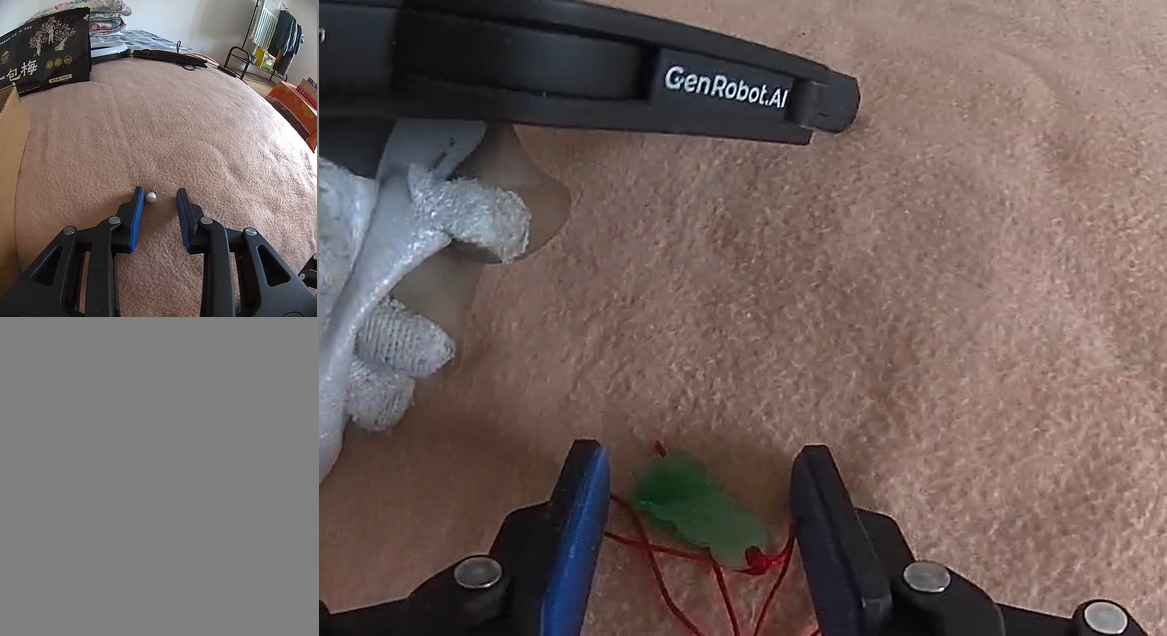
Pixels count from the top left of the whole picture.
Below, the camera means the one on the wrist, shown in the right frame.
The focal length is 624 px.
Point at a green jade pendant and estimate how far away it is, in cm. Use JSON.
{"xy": [699, 506], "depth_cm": 12.4}
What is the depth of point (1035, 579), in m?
0.101
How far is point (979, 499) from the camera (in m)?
0.114
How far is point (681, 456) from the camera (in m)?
0.133
